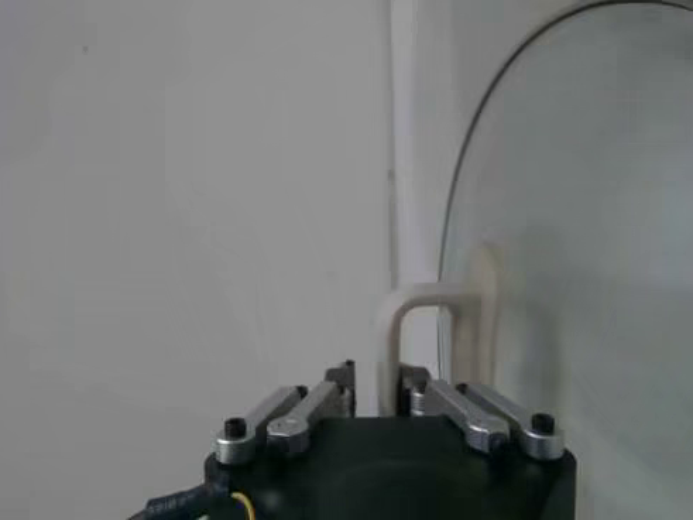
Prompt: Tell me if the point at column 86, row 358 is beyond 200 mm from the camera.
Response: Yes.

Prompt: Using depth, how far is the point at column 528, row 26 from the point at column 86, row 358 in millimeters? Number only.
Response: 513

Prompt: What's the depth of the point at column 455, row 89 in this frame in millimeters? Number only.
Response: 320

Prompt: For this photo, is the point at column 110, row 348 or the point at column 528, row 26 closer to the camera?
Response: point at column 528, row 26

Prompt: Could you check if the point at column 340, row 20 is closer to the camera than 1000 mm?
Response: Yes.

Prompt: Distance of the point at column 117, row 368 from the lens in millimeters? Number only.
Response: 506

